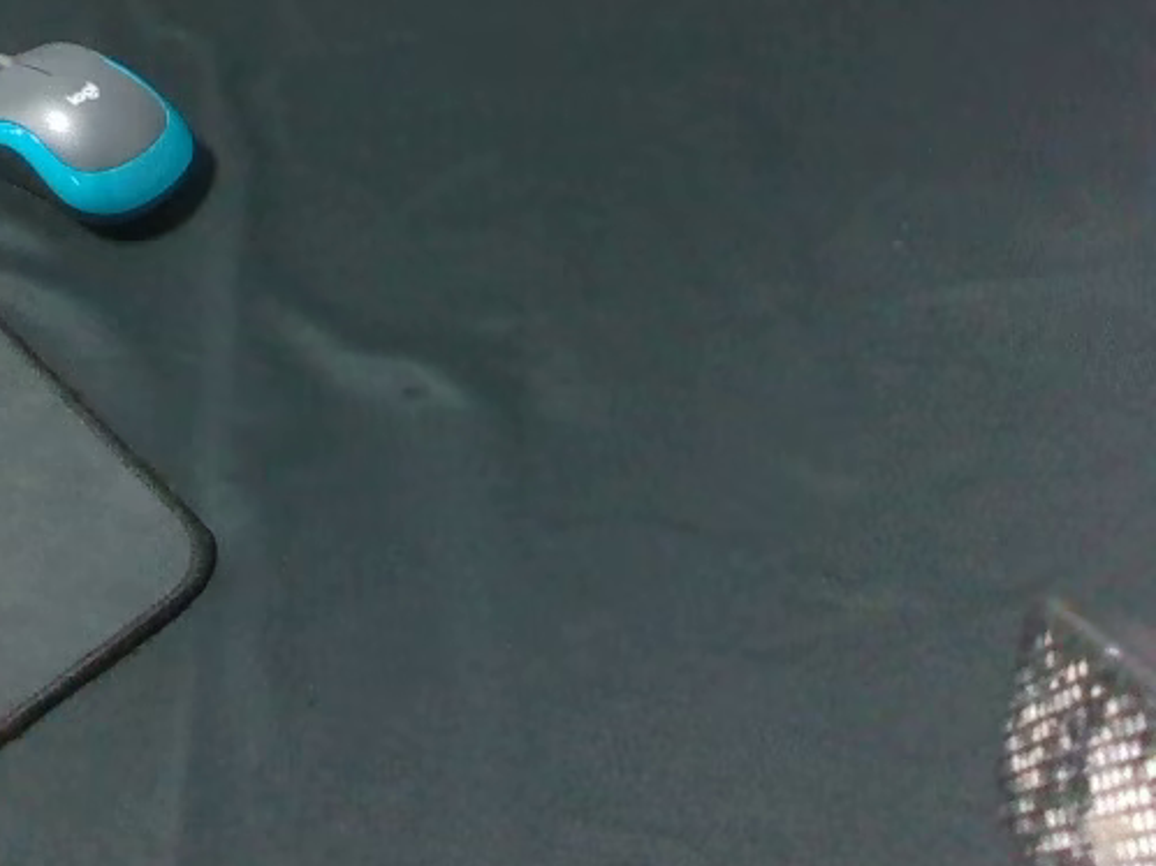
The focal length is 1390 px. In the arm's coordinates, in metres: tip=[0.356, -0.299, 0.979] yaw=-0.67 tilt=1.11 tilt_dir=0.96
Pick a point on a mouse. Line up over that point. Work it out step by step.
Mouse: at (86, 137)
Where the gripper would land: below the image
Error right in the image ≈ -0.131 m
Error up in the image ≈ 0.304 m
Image right, in the arm's axes = (cos(yaw), sin(yaw)) = (cos(-0.67), sin(-0.67)) = (0.784, -0.621)
Image up, in the arm's axes = (-sin(yaw), cos(yaw)) = (0.621, 0.784)
Move = error right * image right + error up * image up = -0.131 * (0.784, -0.621) + 0.304 * (0.621, 0.784) = (0.086, 0.320) m
Target = tip + move = (0.356, -0.299) + (0.086, 0.320) = (0.442, 0.021) m
Distance to move = sqrt(0.086^2 + 0.320^2) = 0.331 m
Lined up before the move (within 0.02 m)? 0.331 >= 0.02, so no
